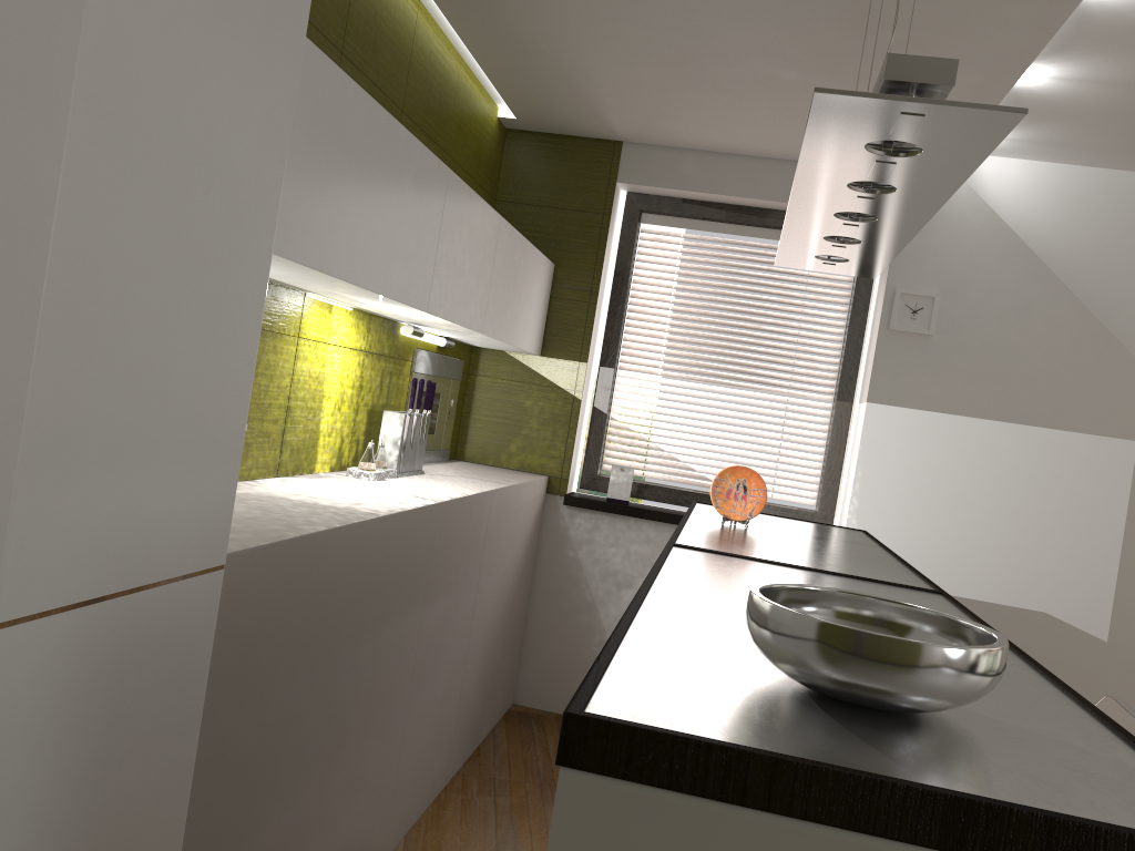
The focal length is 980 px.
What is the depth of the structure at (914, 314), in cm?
420.3
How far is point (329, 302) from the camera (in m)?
3.02
